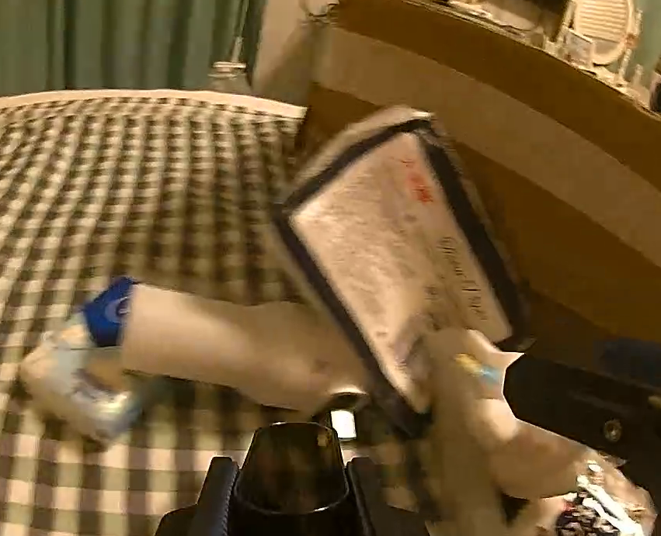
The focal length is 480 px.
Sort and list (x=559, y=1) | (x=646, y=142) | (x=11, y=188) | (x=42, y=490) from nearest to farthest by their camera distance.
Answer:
(x=42, y=490) < (x=646, y=142) < (x=11, y=188) < (x=559, y=1)

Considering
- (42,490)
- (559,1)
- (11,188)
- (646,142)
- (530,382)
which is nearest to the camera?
(530,382)

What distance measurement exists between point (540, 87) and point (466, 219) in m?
0.069

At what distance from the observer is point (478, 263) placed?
0.667 ft

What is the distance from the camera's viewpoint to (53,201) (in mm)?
286

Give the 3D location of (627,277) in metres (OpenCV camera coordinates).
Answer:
(0.143, -0.002, 0.200)

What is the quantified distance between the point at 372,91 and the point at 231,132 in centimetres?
22.0

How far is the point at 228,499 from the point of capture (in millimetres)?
92

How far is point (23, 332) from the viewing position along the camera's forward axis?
19.7 cm

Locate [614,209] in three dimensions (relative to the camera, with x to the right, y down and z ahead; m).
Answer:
(0.129, -0.032, 0.190)

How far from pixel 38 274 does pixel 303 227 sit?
0.547 feet

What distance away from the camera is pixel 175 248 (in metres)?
0.266

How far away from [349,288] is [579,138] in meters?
0.122

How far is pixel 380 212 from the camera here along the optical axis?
0.611ft

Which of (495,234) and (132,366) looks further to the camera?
(495,234)

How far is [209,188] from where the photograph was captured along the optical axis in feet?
1.071

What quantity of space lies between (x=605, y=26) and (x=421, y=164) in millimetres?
2428

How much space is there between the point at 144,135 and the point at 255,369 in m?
0.283

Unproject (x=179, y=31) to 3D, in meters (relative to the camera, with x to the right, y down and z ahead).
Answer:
(-0.610, -1.041, 1.808)

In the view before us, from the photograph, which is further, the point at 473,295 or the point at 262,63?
the point at 262,63

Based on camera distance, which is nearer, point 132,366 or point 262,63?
point 132,366

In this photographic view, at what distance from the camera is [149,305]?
0.527 ft

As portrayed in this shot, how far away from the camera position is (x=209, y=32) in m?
1.836
